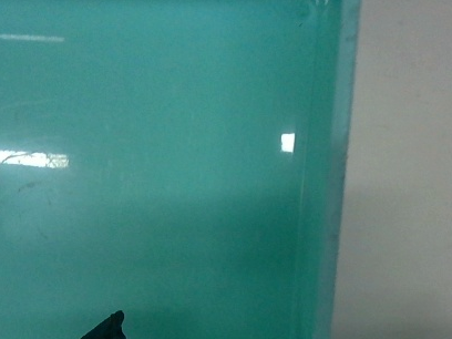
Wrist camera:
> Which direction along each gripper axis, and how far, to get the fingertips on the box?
7.0 cm left, then 1.6 cm up, then 11.0 cm forward
